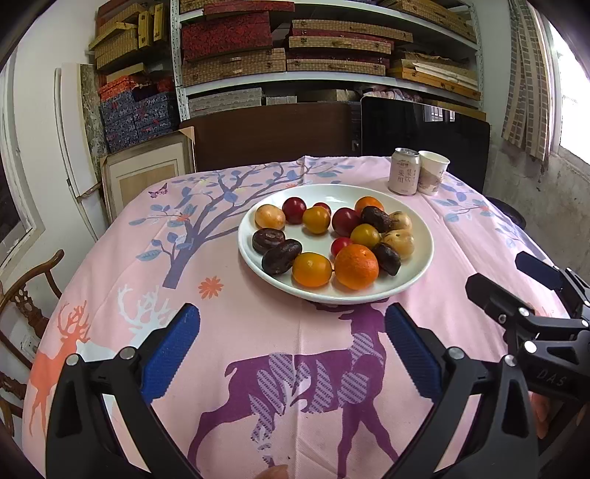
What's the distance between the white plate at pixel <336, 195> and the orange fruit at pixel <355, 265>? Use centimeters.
20.4 centimeters.
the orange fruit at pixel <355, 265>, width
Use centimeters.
4.4 centimeters.
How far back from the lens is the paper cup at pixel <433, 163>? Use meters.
0.375 meters.
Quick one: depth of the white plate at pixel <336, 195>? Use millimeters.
384 millimeters.
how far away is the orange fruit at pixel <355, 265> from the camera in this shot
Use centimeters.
20.9 centimeters.
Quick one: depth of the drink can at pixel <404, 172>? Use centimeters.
39.7 centimeters.
